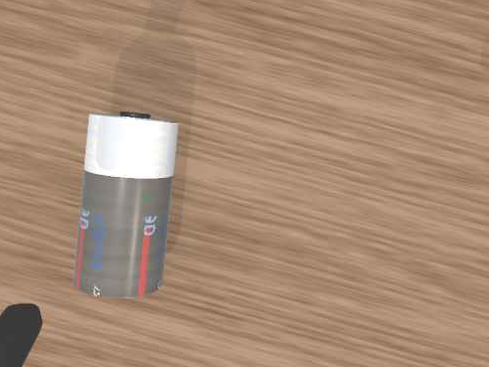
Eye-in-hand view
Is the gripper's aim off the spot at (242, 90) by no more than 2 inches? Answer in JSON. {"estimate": true}
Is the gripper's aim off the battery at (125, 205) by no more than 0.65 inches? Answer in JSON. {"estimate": false}
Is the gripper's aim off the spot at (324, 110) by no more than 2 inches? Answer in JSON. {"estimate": true}
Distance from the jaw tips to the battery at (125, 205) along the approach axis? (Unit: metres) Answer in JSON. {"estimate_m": 0.034}
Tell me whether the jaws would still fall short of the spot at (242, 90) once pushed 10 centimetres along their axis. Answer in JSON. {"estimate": false}
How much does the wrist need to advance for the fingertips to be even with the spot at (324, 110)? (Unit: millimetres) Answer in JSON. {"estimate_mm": 68}
